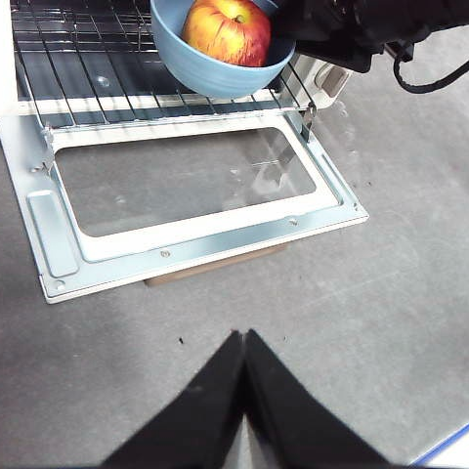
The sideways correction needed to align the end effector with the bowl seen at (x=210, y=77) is 0.03 meters to the left.
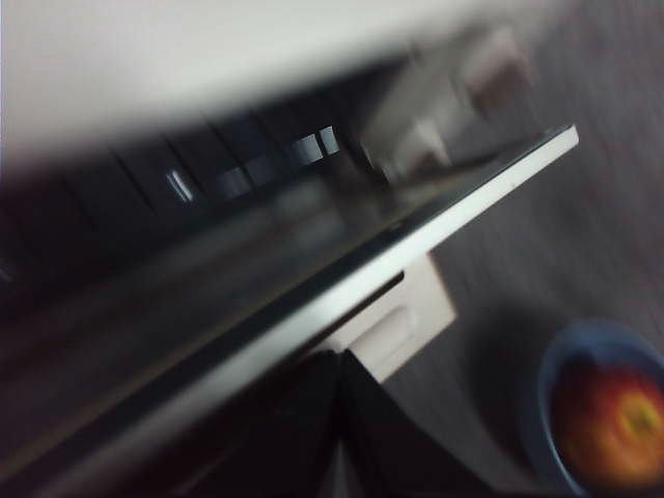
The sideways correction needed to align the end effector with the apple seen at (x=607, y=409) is 0.16 meters to the right.
